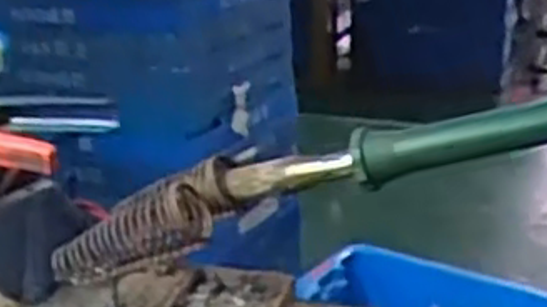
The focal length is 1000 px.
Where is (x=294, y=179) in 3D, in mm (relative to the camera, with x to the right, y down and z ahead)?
(12, 15, 567)

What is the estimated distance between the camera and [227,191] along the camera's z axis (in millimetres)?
574

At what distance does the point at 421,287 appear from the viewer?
112.8cm

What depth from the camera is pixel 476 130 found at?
0.519 m

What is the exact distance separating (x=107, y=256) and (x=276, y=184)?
0.341 ft

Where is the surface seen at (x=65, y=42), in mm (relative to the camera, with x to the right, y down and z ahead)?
(-356, -191, 1693)

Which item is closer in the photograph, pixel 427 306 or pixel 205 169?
pixel 205 169

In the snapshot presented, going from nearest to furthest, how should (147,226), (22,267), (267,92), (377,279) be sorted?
(147,226) < (22,267) < (377,279) < (267,92)

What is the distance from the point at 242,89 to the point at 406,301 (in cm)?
68.3

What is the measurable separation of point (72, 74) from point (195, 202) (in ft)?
3.960

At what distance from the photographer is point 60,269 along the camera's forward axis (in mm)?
563

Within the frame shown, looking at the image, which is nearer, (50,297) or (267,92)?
(50,297)

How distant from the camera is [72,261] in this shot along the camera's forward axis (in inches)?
21.77

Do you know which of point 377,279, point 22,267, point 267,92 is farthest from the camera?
point 267,92

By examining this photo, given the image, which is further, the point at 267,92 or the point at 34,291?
the point at 267,92

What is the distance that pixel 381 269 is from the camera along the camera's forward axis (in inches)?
44.17

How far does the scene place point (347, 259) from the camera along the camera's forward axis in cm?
115.1

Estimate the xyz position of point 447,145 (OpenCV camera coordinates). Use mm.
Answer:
(90, -4, 524)

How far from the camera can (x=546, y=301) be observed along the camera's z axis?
42.11 inches

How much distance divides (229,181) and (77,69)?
1.172 metres

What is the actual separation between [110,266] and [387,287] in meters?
0.627

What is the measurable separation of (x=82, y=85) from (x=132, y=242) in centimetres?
123.2

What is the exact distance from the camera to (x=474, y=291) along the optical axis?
1124 millimetres
